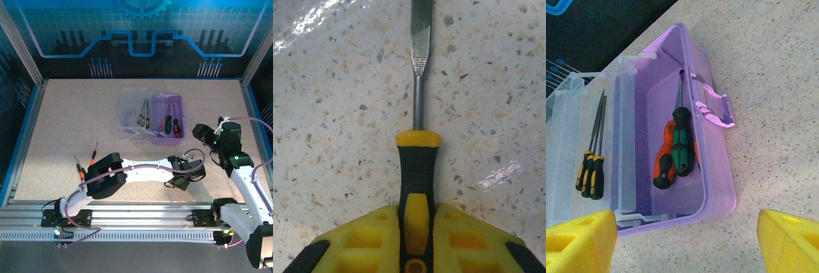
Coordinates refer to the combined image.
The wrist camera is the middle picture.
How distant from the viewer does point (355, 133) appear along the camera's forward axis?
0.089m

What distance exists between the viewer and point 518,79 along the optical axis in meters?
0.083

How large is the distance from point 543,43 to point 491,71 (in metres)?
0.022

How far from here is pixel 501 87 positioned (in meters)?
0.084

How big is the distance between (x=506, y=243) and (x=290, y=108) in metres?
0.089

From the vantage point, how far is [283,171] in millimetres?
92

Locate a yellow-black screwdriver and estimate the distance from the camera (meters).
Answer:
(415,171), 0.080 meters

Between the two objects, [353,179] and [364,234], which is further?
[353,179]

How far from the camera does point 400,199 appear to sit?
0.272ft

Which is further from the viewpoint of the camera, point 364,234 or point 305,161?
point 305,161

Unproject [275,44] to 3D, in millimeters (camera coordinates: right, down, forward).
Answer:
(-51, -35, 85)

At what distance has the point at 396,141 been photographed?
8.3 centimetres

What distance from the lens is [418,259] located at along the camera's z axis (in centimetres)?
7.7

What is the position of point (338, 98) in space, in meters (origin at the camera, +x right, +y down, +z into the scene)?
(-0.028, -0.015, 0.087)

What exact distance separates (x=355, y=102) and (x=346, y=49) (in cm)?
2.0

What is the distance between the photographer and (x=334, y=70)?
0.086 meters

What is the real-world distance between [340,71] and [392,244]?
64 mm
